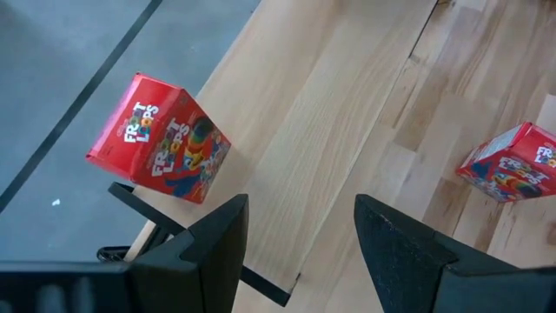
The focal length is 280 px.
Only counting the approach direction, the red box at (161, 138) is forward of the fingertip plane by 9.1 cm.
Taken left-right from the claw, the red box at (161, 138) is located 9.3 cm to the left.
